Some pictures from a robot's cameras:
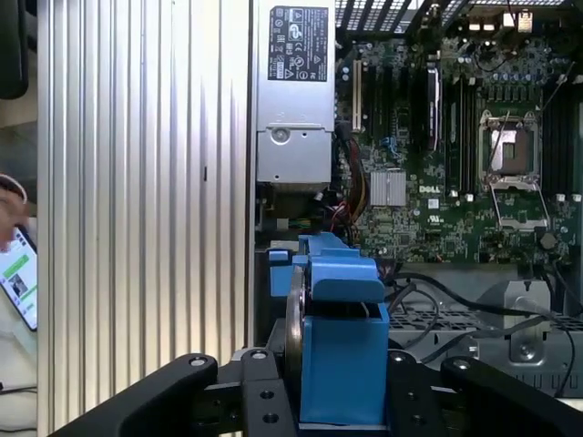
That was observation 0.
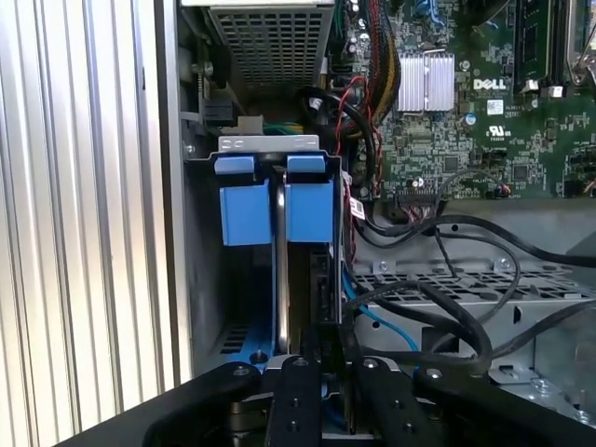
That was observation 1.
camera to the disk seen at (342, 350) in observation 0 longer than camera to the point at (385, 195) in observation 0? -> No
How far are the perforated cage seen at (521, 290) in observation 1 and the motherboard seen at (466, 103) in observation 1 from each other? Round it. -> 0.15 m
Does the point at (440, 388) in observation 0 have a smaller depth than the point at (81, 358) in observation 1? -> Yes
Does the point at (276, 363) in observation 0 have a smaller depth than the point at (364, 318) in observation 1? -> Yes
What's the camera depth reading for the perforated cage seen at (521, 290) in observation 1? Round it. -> 0.26 m
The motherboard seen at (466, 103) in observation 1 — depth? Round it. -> 0.29 m
